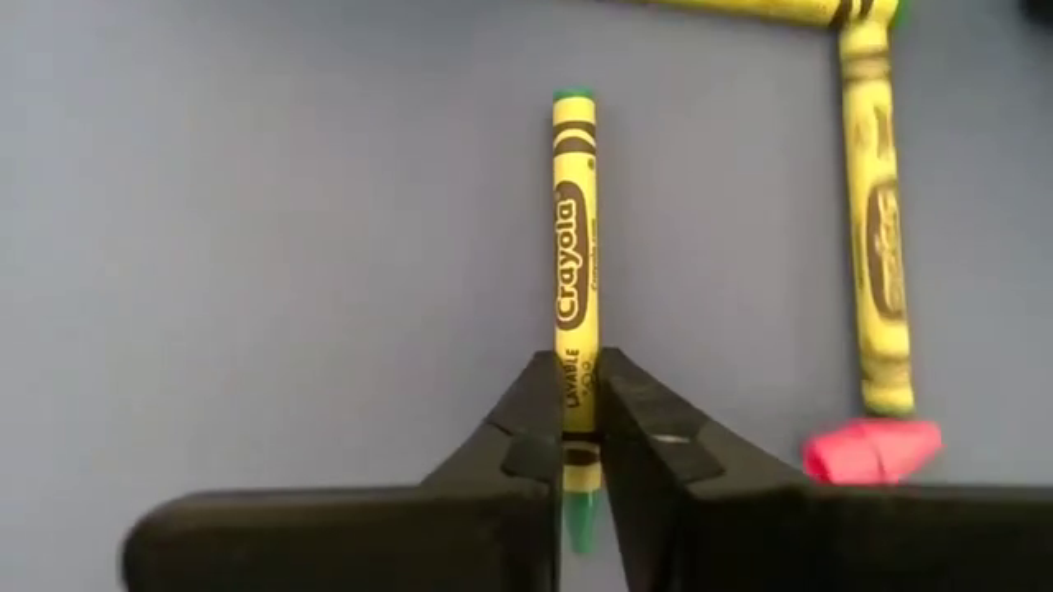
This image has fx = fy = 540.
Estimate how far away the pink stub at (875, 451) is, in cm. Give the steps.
Real size: about 2.6 cm
Edges: (803, 451), (937, 451)
Apparent size = 937 - 803 = 134 px
Distance from the camera = focal length * real size / apparent size = 540 * 2.6 / 134 = 10.5 cm
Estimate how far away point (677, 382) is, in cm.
11.4
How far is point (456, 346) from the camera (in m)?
0.116
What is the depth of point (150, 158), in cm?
12.0
